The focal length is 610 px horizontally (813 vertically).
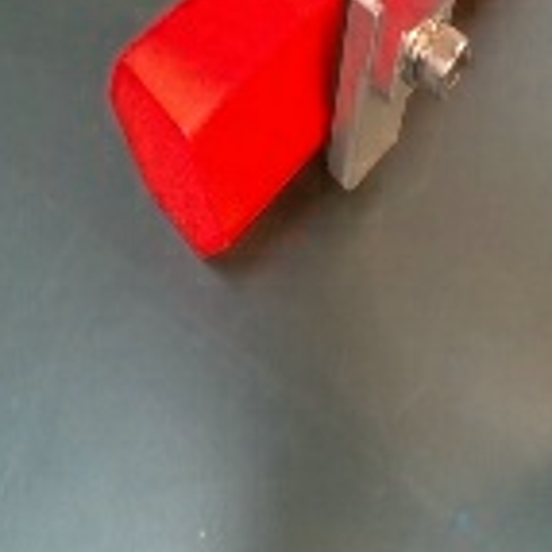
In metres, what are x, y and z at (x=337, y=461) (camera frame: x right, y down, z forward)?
(0.012, 0.028, 0.128)

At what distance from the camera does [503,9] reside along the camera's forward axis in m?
0.17

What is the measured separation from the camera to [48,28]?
16.8 cm

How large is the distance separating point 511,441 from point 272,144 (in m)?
0.07

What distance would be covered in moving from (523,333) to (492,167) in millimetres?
34

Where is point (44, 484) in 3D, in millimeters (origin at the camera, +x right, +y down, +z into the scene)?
(-47, 32, 124)

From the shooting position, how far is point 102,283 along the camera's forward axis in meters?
0.14

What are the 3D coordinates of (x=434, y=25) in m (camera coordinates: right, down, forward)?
(0.030, -0.036, 0.115)

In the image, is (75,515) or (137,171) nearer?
(75,515)

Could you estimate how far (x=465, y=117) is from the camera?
0.16 meters

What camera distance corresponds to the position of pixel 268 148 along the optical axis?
0.13 metres

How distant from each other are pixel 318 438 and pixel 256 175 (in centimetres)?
4.4

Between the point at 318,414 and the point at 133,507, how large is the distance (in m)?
0.04

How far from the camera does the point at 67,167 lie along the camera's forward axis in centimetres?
15.1

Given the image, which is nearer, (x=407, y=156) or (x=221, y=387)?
(x=221, y=387)

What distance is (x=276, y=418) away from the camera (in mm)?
130

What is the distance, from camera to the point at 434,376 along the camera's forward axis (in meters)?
0.13

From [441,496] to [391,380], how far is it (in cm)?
2.0

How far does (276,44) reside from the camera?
125 mm

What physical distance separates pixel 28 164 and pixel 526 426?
0.13 meters
